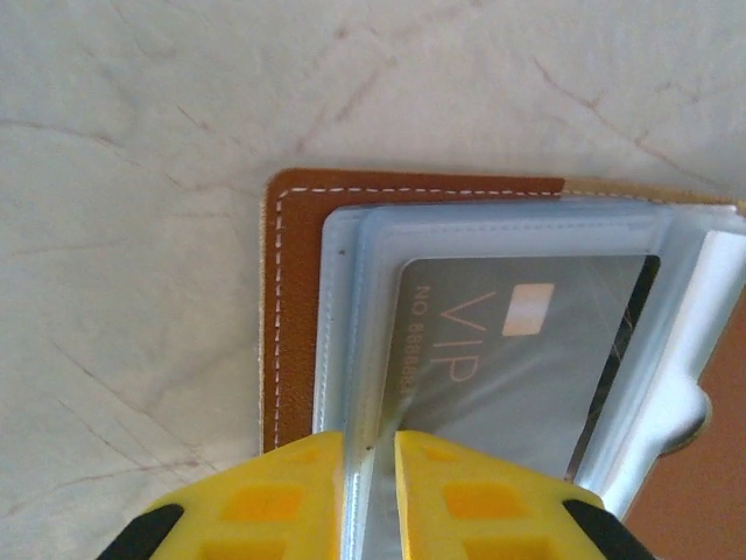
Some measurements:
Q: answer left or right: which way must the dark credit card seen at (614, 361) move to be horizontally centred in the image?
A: left
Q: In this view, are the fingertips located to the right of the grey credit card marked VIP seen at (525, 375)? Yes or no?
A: no
